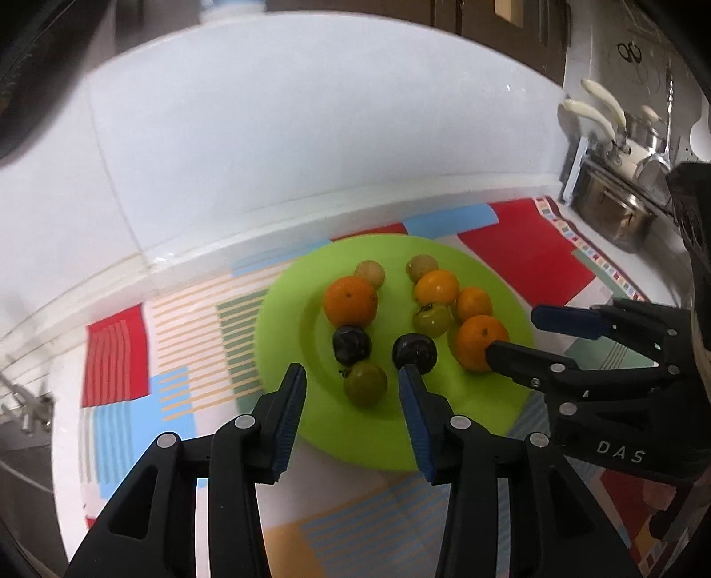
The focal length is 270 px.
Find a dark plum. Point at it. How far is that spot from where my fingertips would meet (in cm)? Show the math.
Where the fingertips would meet: at (351, 372), depth ≈ 13.1 cm
Dark plum: at (414, 354), depth ≈ 17.2 cm
Forward = object depth − fingertip depth = 17.2 − 13.1 = 4.1 cm
Right of the fingertips ≈ 4.1 cm
Down from the fingertips ≈ -0.1 cm
Total distance = √(forward² + right² + down²) = √(4.1² + 4.1² + (-0.1)²) = 5.8 cm
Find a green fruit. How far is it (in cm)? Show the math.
Position in the image: (365, 383)
Edges: (352, 404), (377, 365)
Span in pixels = √((377 − 352)² + (404 − 365)²) = 46 px
True span ≈ 2.9 cm
Depth = focal length × true span / span in pixels = 270 × 2.9 / 46 = 17.0 cm
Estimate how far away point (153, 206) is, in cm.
18.3
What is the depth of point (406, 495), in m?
0.13
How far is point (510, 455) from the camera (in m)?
0.06
